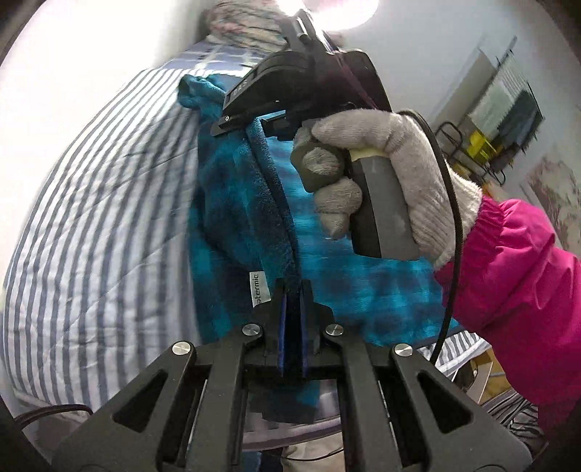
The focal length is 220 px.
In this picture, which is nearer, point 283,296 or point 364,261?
point 283,296

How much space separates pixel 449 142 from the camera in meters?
1.799

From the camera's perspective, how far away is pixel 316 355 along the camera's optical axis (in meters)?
0.069

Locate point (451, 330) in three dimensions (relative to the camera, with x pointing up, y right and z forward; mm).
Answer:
(-141, 231, 240)

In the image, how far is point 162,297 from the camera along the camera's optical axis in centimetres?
17.4

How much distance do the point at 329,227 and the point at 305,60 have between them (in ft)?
0.319

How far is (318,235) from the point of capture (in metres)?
0.241

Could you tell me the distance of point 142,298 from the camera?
6.55 inches

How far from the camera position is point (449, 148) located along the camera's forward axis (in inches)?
72.26

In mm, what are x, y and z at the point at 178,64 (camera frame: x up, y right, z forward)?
(612, -409, 574)

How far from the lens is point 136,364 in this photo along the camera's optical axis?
13.0cm

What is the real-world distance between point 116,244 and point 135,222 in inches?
1.37

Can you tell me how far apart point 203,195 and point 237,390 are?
0.217 metres

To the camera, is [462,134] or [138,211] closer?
[138,211]

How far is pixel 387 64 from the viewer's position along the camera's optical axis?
1.294 meters

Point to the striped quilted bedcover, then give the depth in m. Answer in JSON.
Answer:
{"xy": [109, 203], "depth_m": 0.213}

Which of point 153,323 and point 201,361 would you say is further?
point 153,323

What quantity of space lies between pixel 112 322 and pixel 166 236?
10.6 cm
